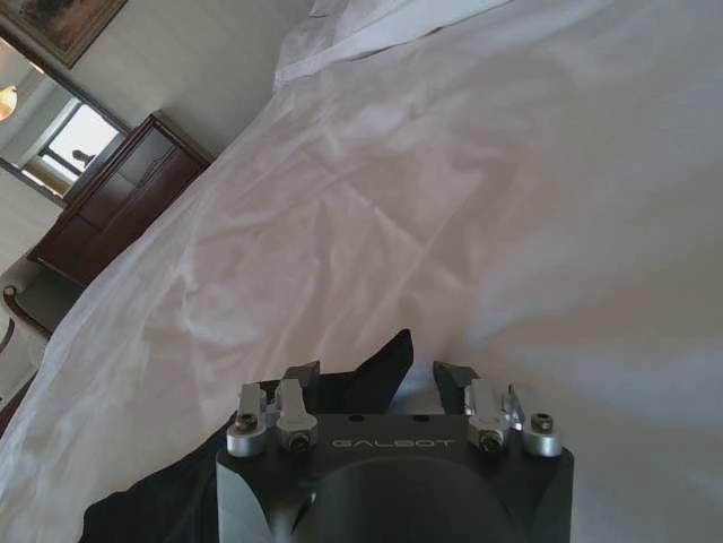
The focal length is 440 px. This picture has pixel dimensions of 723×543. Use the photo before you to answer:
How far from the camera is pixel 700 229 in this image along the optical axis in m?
0.160

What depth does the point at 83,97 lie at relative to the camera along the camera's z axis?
2.801 metres

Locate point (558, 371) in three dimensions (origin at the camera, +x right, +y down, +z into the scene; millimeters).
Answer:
(76, 36, 166)

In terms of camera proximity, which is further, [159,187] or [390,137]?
[159,187]

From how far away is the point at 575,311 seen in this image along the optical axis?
17.5 cm

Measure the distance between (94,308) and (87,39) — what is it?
2490 mm

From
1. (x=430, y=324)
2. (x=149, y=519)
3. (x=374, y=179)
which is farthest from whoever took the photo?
(x=374, y=179)

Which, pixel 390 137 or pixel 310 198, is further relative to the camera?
pixel 310 198

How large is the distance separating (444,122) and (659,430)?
302 millimetres

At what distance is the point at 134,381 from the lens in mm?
517

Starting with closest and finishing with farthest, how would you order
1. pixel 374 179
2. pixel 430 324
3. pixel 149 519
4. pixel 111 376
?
1. pixel 430 324
2. pixel 149 519
3. pixel 374 179
4. pixel 111 376

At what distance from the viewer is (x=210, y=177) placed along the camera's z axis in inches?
44.84

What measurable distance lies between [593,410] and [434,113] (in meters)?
0.319

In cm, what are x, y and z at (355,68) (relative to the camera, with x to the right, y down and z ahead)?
(-0.2, -33.8, 71.8)

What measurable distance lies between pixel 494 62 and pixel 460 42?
9.8cm

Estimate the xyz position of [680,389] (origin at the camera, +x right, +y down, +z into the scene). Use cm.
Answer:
(10.0, 3.5, 13.6)

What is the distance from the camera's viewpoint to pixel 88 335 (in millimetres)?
893

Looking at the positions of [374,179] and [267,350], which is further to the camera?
[374,179]

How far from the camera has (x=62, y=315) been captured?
9.114ft

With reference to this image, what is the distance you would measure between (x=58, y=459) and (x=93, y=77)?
301.5 cm

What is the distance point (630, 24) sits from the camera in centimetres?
27.2

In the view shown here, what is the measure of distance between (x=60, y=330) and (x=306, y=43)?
1.067 meters

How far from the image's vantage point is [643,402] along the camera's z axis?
5.53 inches
